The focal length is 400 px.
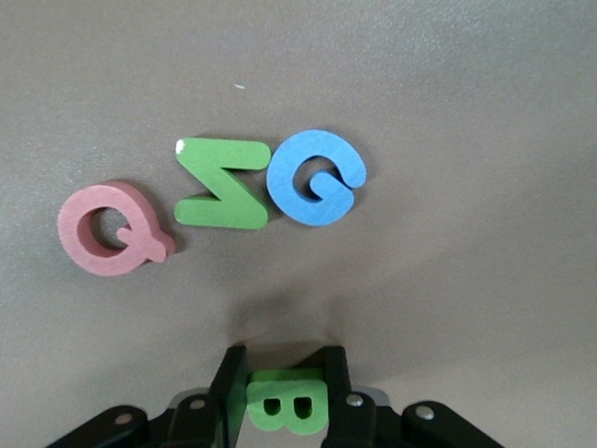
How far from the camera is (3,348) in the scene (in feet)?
0.531

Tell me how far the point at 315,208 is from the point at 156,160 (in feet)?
0.190

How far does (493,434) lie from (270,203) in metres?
0.132

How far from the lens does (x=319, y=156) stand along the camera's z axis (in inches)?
5.39

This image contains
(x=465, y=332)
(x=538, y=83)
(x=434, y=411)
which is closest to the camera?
(x=434, y=411)

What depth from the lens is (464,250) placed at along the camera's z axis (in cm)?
14.5

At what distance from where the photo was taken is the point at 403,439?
106mm

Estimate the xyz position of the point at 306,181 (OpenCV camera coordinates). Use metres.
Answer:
(0.003, -0.015, 0.140)

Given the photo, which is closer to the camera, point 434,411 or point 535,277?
point 434,411

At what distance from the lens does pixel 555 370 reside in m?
0.155

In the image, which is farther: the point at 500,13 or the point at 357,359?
the point at 357,359

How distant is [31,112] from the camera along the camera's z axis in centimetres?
14.0

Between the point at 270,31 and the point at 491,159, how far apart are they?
8.6 cm

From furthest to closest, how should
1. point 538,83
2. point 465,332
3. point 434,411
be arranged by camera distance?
point 465,332 > point 538,83 > point 434,411

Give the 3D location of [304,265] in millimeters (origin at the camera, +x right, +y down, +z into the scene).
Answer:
(2, 15, 148)

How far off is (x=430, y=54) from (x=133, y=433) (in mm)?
142

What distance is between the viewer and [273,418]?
5.98 inches

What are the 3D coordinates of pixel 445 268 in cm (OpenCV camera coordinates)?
(5.4, 1.6, 14.7)

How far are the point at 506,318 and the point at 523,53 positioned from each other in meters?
0.095

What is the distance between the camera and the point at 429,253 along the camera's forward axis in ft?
0.477

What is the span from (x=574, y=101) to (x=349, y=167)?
80 mm

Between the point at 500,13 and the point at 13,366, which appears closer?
the point at 500,13

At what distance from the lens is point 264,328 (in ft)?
0.509
